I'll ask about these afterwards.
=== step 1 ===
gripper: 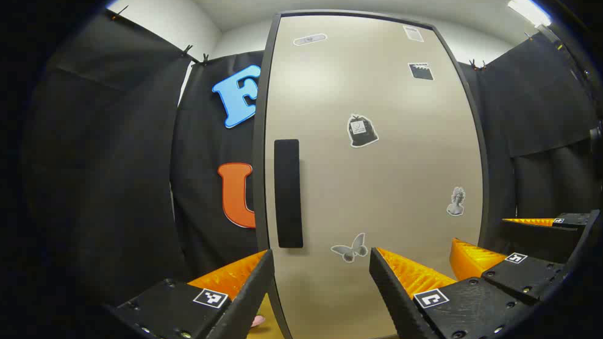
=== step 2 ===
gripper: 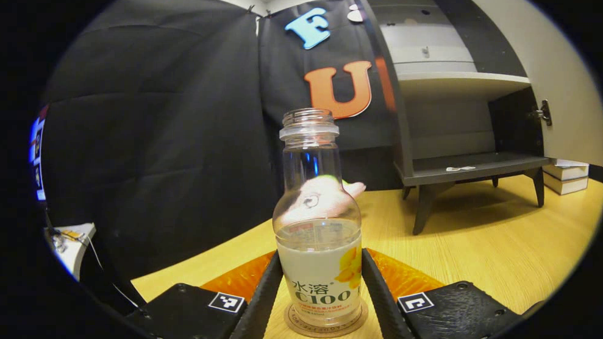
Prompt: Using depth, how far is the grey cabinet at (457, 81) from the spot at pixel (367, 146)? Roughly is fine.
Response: 48 cm

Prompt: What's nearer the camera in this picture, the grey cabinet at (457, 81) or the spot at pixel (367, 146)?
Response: the grey cabinet at (457, 81)

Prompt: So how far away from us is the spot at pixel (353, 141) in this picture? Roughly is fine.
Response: 73 cm

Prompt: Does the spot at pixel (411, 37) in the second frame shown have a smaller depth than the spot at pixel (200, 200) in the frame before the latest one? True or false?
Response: true

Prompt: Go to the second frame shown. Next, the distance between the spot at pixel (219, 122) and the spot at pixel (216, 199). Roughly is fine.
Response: 35 cm

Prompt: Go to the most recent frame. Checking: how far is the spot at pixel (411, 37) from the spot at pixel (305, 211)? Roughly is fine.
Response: 73 cm

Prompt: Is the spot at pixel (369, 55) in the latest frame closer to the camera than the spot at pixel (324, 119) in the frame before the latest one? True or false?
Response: false

